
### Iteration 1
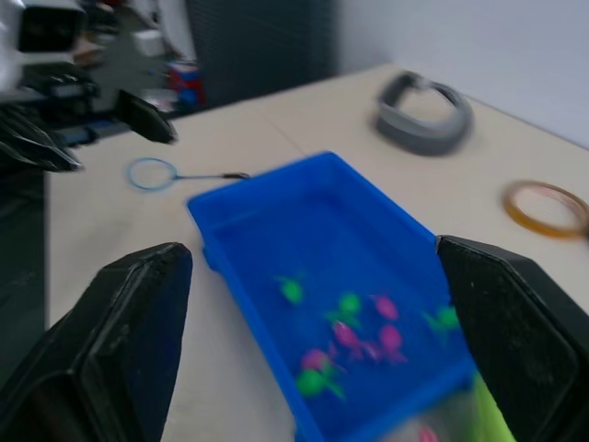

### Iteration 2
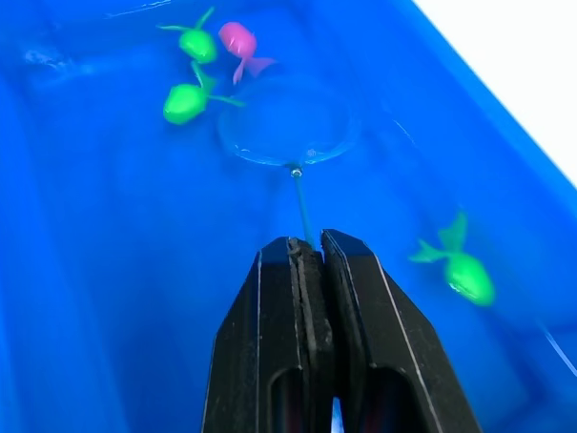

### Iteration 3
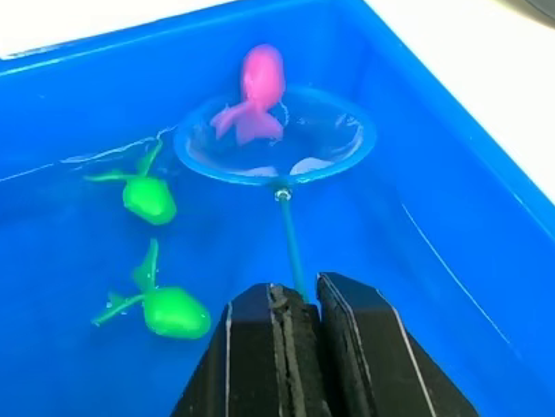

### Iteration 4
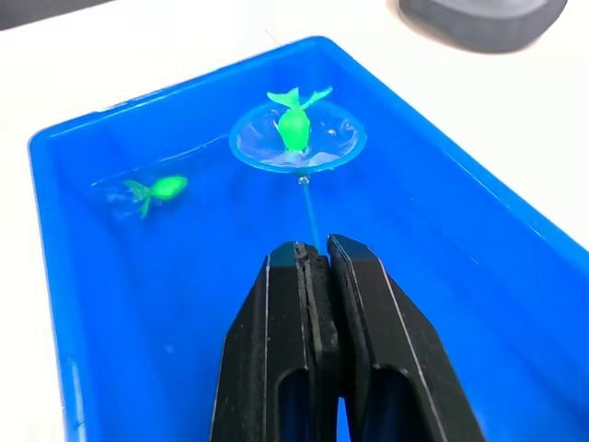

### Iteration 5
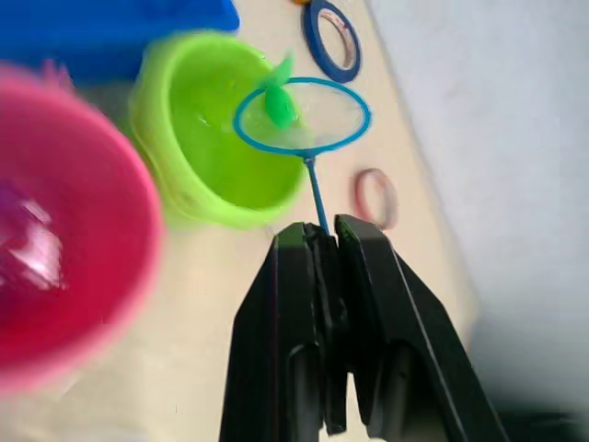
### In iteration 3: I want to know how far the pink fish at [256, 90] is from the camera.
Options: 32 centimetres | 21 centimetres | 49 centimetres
21 centimetres

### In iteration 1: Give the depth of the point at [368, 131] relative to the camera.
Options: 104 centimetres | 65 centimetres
65 centimetres

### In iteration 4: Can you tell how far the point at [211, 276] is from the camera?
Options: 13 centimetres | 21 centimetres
21 centimetres

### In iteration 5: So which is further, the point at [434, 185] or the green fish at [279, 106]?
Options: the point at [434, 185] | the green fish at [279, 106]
the point at [434, 185]

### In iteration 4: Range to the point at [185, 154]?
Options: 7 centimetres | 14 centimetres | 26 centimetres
26 centimetres

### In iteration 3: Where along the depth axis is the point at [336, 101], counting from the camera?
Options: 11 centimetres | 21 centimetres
21 centimetres

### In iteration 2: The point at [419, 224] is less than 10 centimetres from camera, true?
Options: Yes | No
No

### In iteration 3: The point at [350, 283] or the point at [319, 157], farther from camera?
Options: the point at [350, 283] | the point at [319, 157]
the point at [319, 157]

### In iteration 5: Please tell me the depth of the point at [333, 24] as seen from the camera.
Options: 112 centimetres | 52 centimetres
52 centimetres

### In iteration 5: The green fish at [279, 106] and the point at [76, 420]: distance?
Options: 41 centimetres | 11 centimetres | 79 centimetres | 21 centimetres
21 centimetres

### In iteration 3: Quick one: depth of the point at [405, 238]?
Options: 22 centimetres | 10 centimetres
22 centimetres

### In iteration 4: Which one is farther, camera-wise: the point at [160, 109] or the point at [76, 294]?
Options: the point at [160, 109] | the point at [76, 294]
the point at [160, 109]

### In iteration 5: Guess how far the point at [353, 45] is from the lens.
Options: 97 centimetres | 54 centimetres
54 centimetres

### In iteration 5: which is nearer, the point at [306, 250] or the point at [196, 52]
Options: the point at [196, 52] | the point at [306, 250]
the point at [306, 250]

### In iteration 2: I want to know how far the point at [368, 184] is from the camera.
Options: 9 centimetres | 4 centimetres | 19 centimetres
19 centimetres

